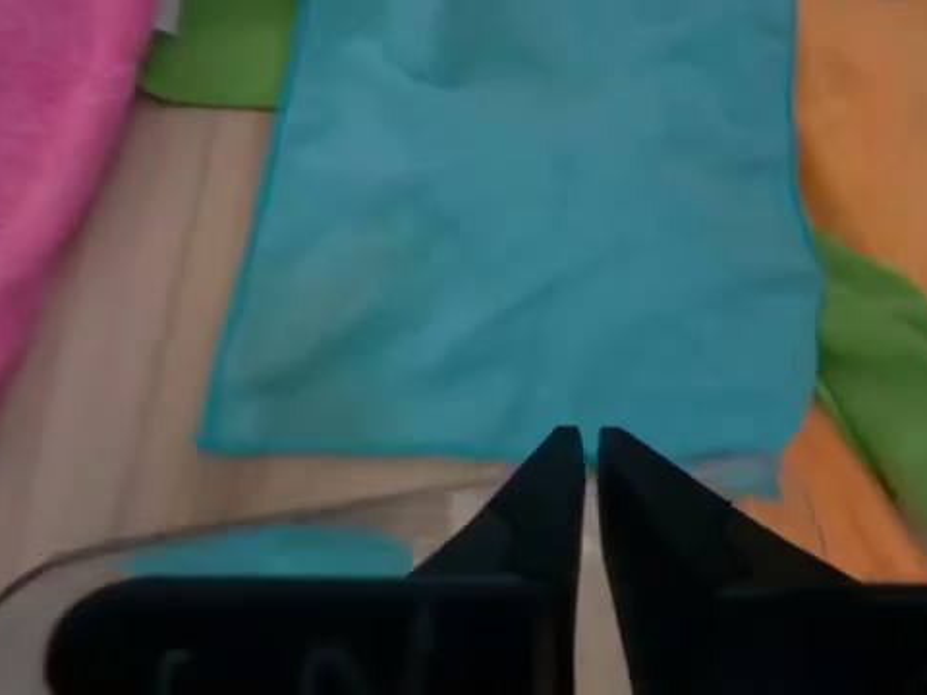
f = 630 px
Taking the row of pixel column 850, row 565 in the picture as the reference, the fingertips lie above it.
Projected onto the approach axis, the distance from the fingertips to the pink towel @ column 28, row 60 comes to 7in.
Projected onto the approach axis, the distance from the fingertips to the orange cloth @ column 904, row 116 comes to 14in.
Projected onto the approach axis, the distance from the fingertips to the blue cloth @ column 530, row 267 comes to 7in.
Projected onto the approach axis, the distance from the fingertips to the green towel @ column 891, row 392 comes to 8in.
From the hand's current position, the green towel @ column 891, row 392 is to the right.
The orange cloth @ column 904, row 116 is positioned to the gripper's right.
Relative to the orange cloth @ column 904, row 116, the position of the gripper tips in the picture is lower.
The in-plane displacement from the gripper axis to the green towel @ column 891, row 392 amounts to 7in to the right and 3in down.
